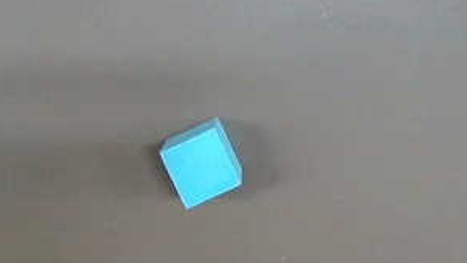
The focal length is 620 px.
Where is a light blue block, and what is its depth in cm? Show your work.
Position in the image: (205, 168)
Edges: (187, 130), (216, 195)
Size in the image = √((216 − 187)² + (195 − 130)²) = 71 px
Real size ≈ 6.8 cm
Depth = focal length × real size ÷ size in the image = 620 × 6.8 ÷ 71 = 59.4 cm
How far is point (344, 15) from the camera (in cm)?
62.4
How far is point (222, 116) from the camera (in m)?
0.64
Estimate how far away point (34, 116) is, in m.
0.64
